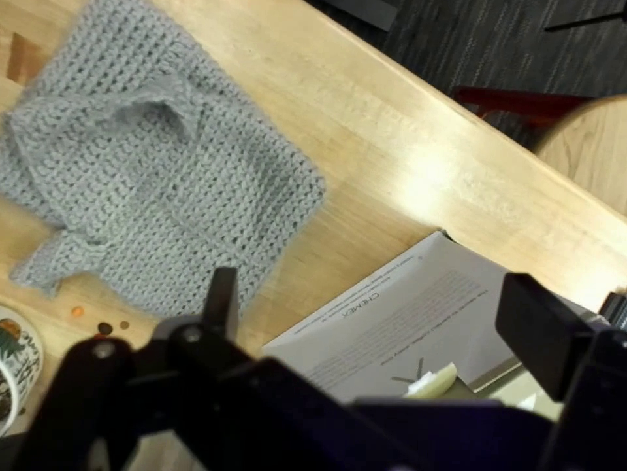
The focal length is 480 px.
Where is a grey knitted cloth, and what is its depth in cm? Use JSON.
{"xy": [141, 154], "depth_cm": 29.1}
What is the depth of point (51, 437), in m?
0.08
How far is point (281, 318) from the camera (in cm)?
35.2
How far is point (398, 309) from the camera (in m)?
0.29
